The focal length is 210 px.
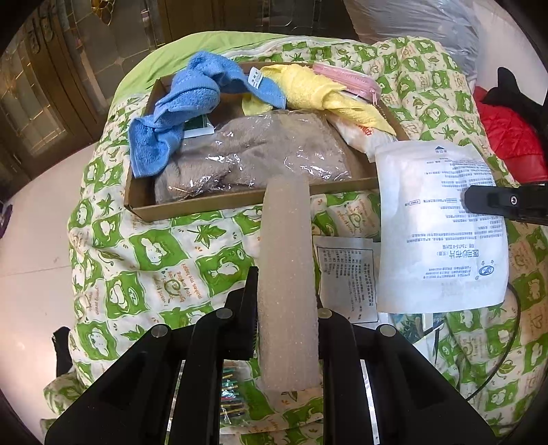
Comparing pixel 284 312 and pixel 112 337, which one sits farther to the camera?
pixel 112 337

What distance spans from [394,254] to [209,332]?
0.12 meters

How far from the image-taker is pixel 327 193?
0.19m

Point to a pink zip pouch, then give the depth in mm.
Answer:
(352, 81), 191 mm

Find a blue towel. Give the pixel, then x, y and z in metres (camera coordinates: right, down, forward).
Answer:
[181, 106], at (-0.078, -0.103, 0.151)

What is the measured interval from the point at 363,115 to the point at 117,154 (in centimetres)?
28.4

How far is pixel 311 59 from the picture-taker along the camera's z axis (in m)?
0.28

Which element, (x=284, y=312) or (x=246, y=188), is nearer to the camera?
(x=284, y=312)

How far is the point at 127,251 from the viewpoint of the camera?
0.506 feet

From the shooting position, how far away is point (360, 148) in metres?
0.20

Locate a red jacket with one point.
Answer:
(506, 136)

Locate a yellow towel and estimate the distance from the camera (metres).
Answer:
(318,92), 0.181 metres

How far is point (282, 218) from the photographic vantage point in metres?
0.09

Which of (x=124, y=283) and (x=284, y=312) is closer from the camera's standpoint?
(x=284, y=312)

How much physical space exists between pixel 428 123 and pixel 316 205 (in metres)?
0.22

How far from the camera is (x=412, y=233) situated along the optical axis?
11.8 centimetres

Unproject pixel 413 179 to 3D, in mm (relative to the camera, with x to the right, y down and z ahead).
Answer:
(99, -32, 122)

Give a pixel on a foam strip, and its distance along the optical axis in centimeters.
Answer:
(286,274), 7.7 centimeters

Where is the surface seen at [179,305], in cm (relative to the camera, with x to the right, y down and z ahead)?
(-6.9, 6.2, 14.1)

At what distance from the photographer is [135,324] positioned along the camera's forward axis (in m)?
0.13

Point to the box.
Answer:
[205,205]

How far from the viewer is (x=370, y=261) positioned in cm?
17.1

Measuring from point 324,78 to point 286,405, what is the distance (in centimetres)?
30.3
